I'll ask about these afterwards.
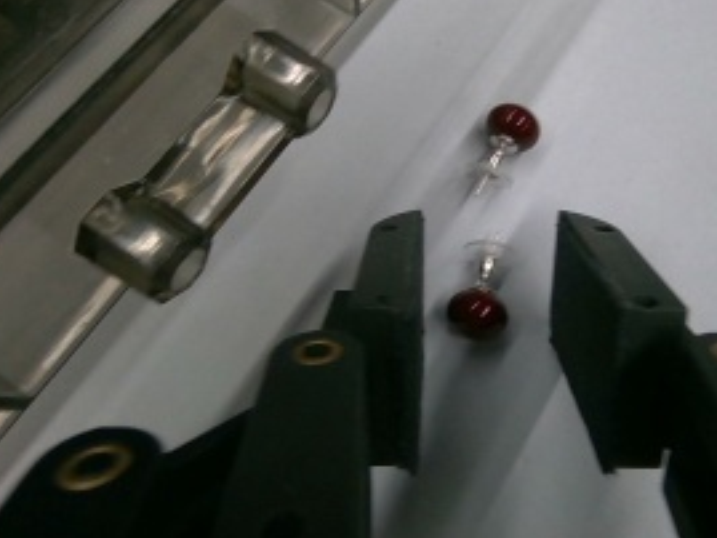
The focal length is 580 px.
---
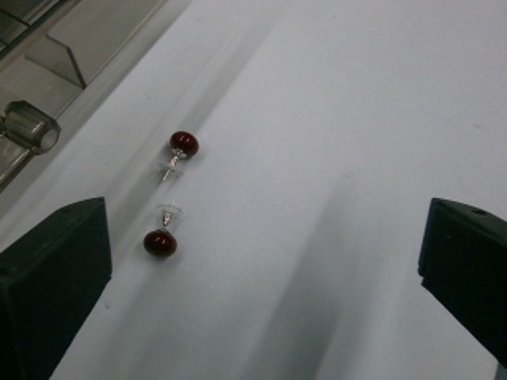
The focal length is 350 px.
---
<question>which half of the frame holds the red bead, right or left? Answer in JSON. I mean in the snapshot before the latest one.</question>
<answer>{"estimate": "right"}</answer>
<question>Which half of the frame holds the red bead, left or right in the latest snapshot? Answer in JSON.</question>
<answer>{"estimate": "left"}</answer>
